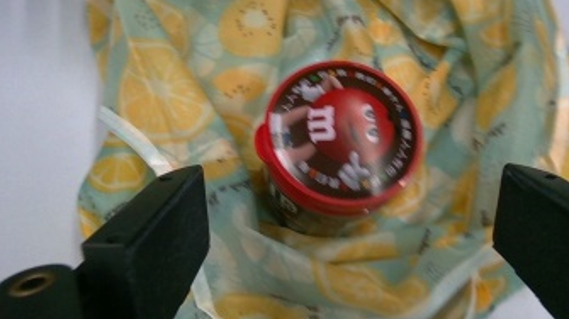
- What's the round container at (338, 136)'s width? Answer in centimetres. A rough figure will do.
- About 7 cm
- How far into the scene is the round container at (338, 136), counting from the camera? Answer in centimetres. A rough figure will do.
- About 14 cm
